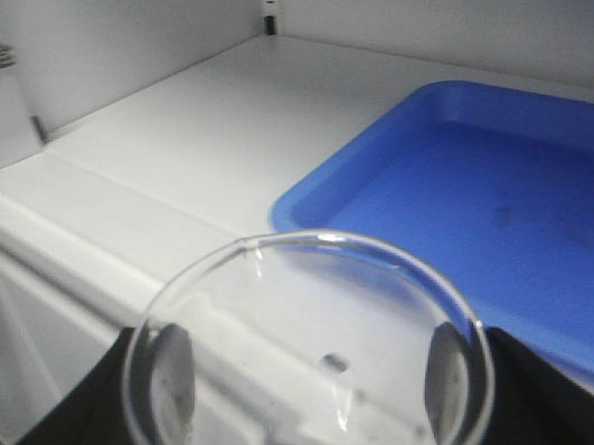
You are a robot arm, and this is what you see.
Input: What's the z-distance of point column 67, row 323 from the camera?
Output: It's roughly 46.1 cm from the lens.
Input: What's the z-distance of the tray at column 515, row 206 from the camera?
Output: It's roughly 39.4 cm from the lens.
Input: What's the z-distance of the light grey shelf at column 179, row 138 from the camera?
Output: It's roughly 52.7 cm from the lens.
